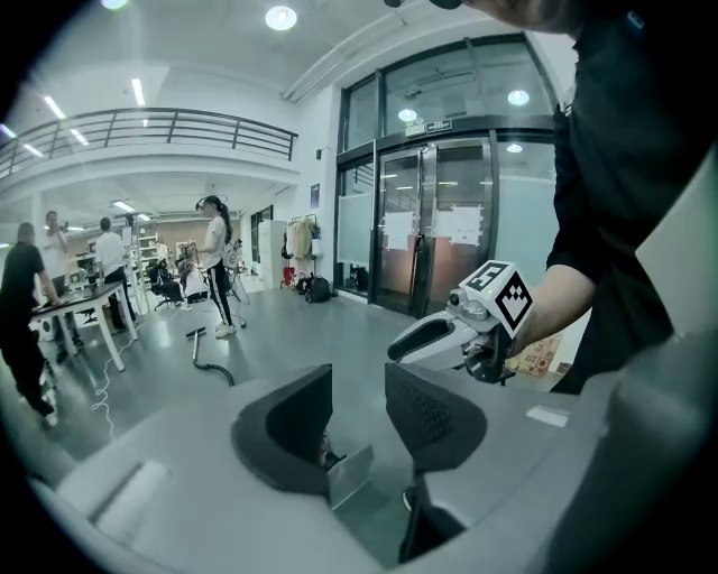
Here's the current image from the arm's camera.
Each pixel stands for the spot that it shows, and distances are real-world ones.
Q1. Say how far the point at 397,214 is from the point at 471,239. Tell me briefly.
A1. 1.06 meters

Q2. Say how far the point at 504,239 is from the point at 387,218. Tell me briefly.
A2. 1.56 meters

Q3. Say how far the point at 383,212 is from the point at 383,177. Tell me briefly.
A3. 0.55 meters

